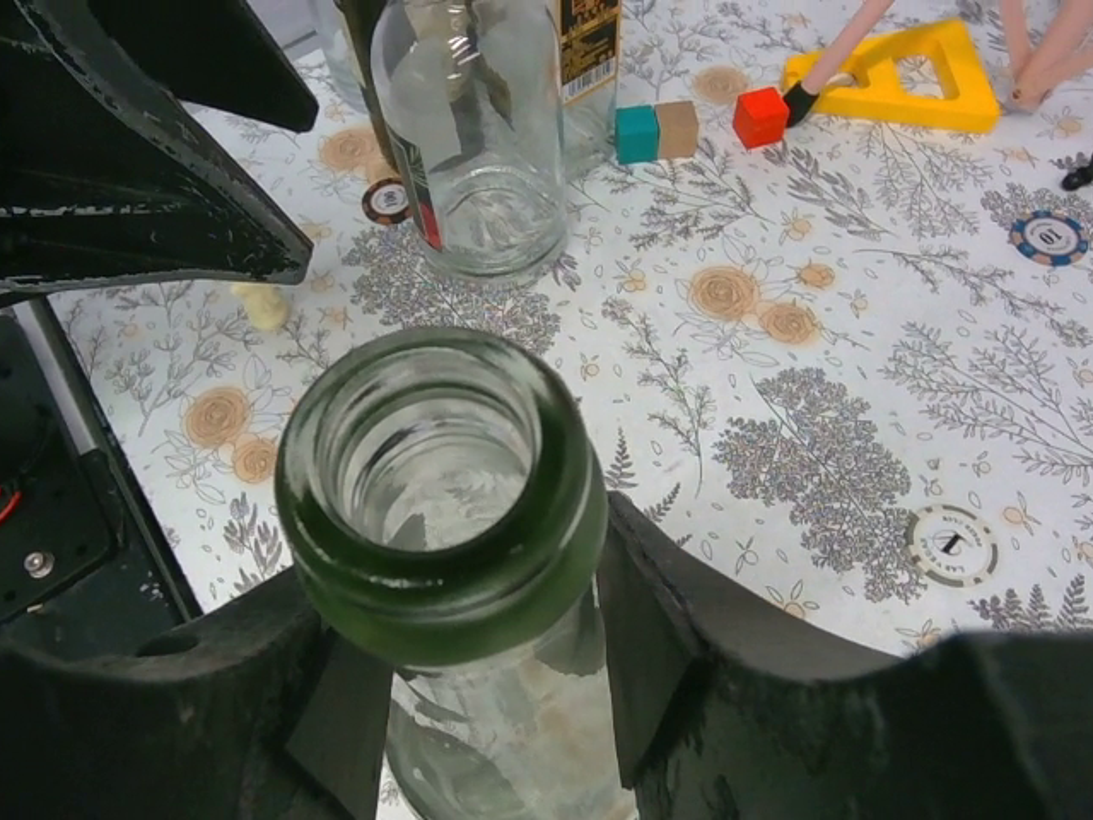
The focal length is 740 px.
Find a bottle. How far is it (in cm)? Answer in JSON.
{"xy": [463, 52], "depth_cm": 33.3}
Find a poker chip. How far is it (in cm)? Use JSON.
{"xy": [1047, 234], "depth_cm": 42.6}
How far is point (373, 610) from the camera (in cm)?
7.8
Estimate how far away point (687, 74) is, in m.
0.525
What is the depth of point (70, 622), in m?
0.374
